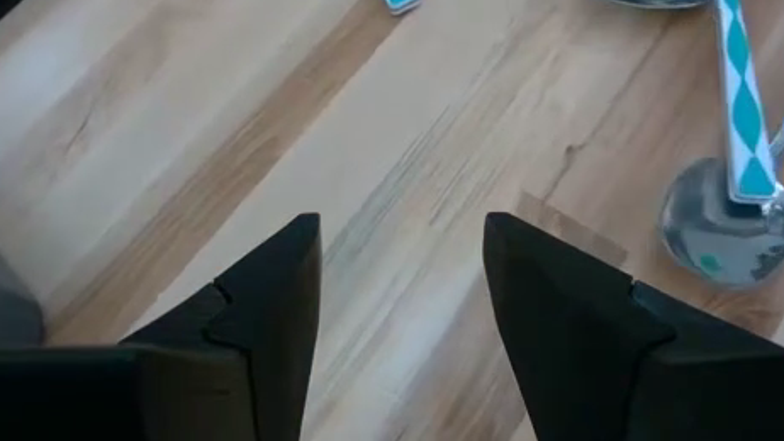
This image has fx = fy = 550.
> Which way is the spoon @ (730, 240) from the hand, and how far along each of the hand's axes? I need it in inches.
4.0 inches right / 1.0 inches down / 1.8 inches forward
